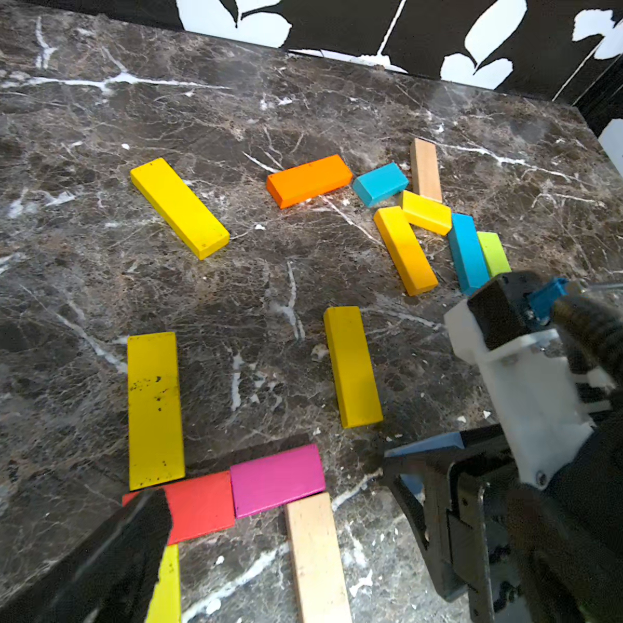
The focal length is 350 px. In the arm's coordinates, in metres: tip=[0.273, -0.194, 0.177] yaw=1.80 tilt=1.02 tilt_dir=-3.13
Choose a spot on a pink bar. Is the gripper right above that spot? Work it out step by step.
Pink bar: at (270, 481)
Going straight down, the gripper lands at: (254, 507)
Offset right in the image ≈ 0.009 m
Offset up in the image ≈ 0.013 m
Image right, in the arm's axes = (cos(yaw), sin(yaw)) = (cos(1.80), sin(1.80)) = (-0.227, 0.974)
Image up, in the arm's axes = (-sin(yaw), cos(yaw)) = (-0.974, -0.227)
Move = offset right × image right + offset up × image up = 0.009 × (-0.227, 0.974) + 0.013 × (-0.974, -0.227) = (-0.015, 0.006) m
Goal = tip + move = (0.273, -0.194) + (-0.015, 0.006) = (0.258, -0.188) m
Length of the move = √((-0.015)² + 0.006²) = 0.016 m
Lined up (within 0.02 m)? 0.016 < 0.02, so yes
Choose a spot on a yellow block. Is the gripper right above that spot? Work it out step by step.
Yellow block: at (159, 183)
Going straight down, the gripper lands at: (254, 507)
Offset right in the image ≈ -0.102 m
Offset up in the image ≈ 0.221 m
Image right, in the arm's axes = (cos(yaw), sin(yaw)) = (cos(1.80), sin(1.80)) = (-0.227, 0.974)
Image up, in the arm's axes = (-sin(yaw), cos(yaw)) = (-0.974, -0.227)
Move = offset right × image right + offset up × image up = -0.102 × (-0.227, 0.974) + 0.221 × (-0.974, -0.227) = (-0.192, -0.150) m
Goal = tip + move = (0.273, -0.194) + (-0.192, -0.150) = (0.081, -0.344) m
Length of the move = √((-0.192)² + (-0.150)²) = 0.244 m
Lined up (within 0.02 m)? 0.244 ≥ 0.02, so no
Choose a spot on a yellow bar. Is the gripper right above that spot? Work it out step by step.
Yellow bar: at (152, 357)
Going straight down, the gripper lands at: (254, 507)
Offset right in the image ≈ -0.076 m
Offset up in the image ≈ 0.082 m
Image right, in the arm's axes = (cos(yaw), sin(yaw)) = (cos(1.80), sin(1.80)) = (-0.227, 0.974)
Image up, in the arm's axes = (-sin(yaw), cos(yaw)) = (-0.974, -0.227)
Move = offset right × image right + offset up × image up = -0.076 × (-0.227, 0.974) + 0.082 × (-0.974, -0.227) = (-0.063, -0.093) m
Goal = tip + move = (0.273, -0.194) + (-0.063, -0.093) = (0.210, -0.287) m
Length of the move = √((-0.063)² + (-0.093)²) = 0.112 m
Lined up (within 0.02 m)? 0.112 ≥ 0.02, so no
